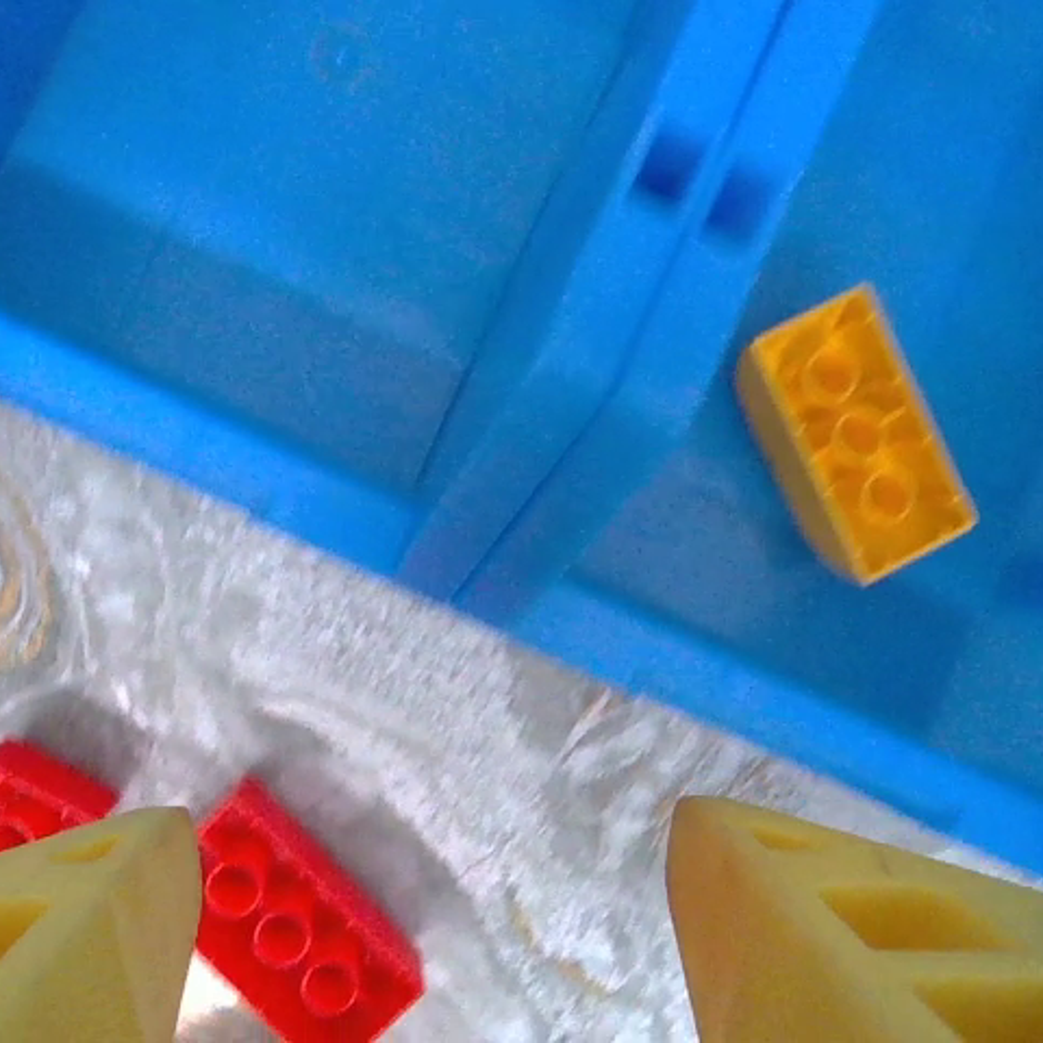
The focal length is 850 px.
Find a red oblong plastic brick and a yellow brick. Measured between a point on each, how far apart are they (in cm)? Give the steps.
Red oblong plastic brick: pixel (290, 933), depth: about 19.8 cm
Yellow brick: pixel (837, 411), depth: about 20.2 cm
Offset in the image plane: about 17.9 cm
Depth offset = 20.2 - 19.8 = 0.4 cm
Total distance = sqrt(offset in the image plane^2 + depth offset^2) = sqrt(17.9^2 + 0.4^2) = 17.9 cm
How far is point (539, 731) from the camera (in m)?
0.22
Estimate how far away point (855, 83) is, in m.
0.22
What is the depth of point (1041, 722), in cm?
19.4
